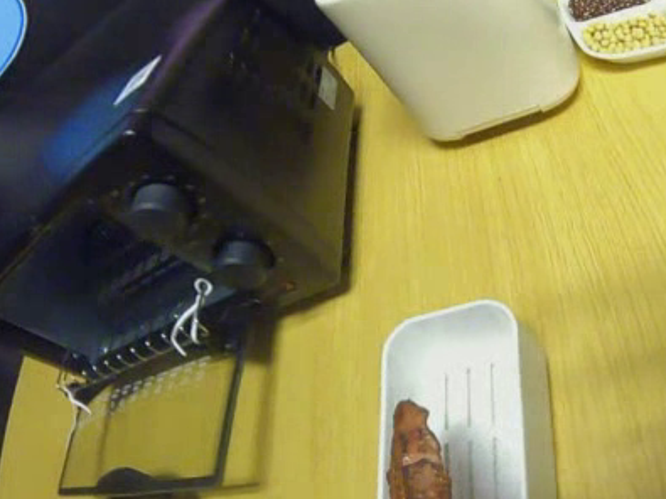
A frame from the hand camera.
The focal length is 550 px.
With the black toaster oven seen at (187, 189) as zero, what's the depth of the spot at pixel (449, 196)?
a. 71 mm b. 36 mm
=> a
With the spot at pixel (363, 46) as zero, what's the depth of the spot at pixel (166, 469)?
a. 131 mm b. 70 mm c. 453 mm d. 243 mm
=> b
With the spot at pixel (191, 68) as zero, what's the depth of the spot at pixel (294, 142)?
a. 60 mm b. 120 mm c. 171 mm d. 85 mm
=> a
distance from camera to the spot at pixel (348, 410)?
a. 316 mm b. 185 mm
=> a
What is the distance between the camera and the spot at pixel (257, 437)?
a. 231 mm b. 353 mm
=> b
